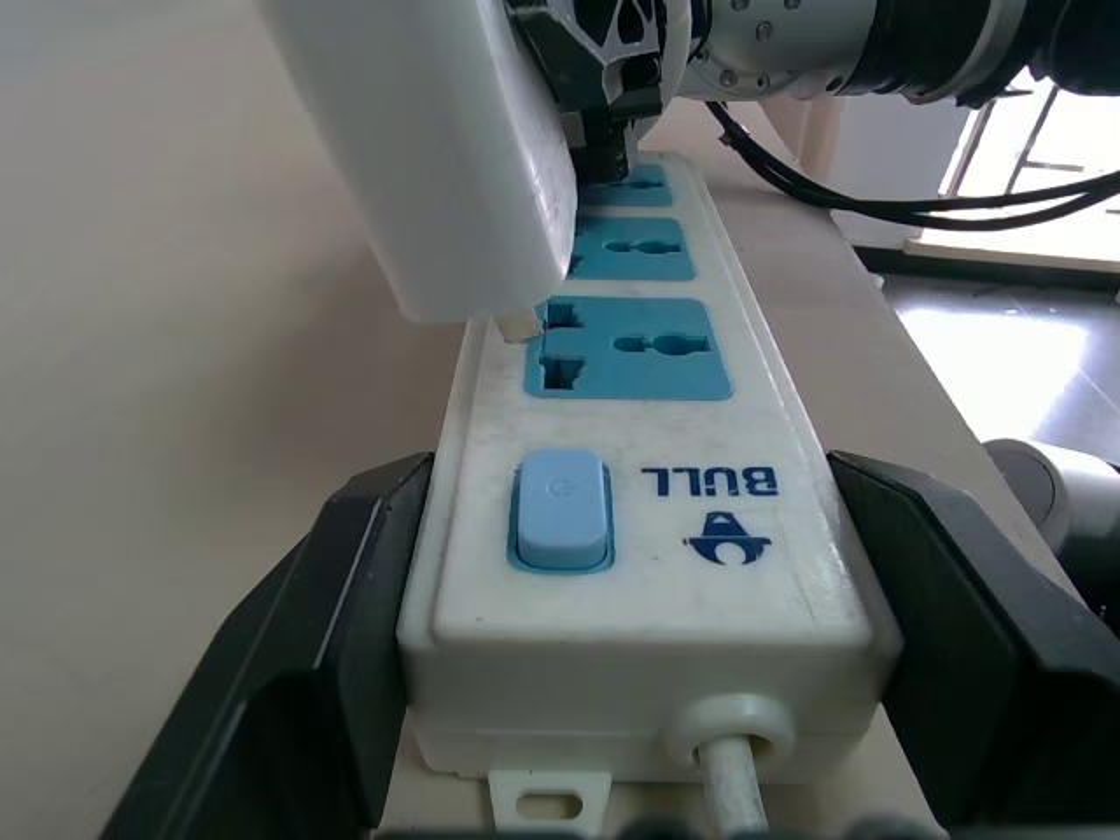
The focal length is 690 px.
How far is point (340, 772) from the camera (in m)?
0.065
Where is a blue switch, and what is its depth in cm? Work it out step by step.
Pixel: (560, 510)
Opposite edges: (513, 509), (609, 512)
Size in the image = √((609 − 513)² + (512 − 509)²) = 96 px
Actual size ≈ 1.1 cm
Distance from the camera = focal length × actual size ÷ size in the image = 690 × 1.1 ÷ 96 = 7.9 cm
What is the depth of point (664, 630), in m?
0.074
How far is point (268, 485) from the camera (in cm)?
12.8
